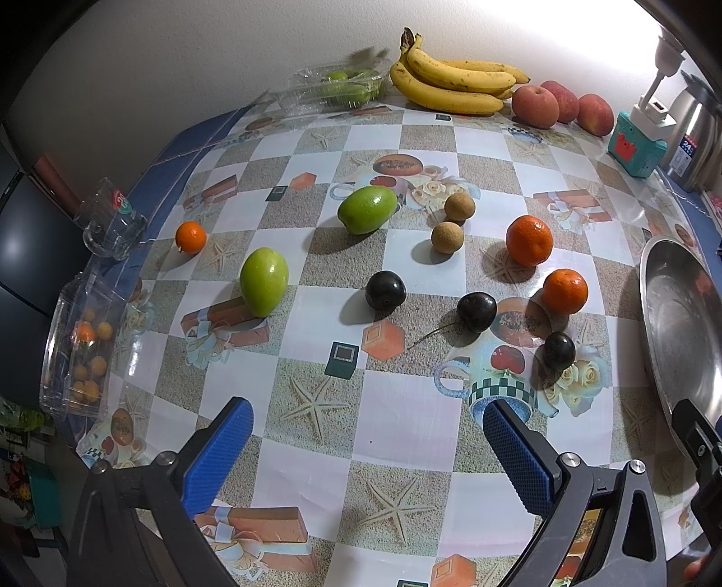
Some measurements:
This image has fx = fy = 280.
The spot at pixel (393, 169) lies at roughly 26.3 centimetres from the camera.
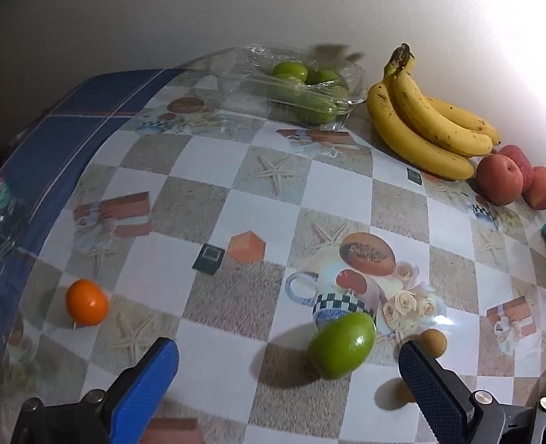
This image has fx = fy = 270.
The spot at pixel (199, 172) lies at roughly 25.4 centimetres from the camera.
